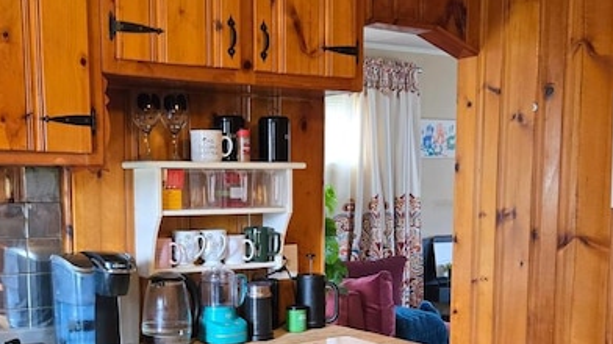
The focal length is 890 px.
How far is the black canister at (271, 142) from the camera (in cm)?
308.2
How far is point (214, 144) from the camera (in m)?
2.926
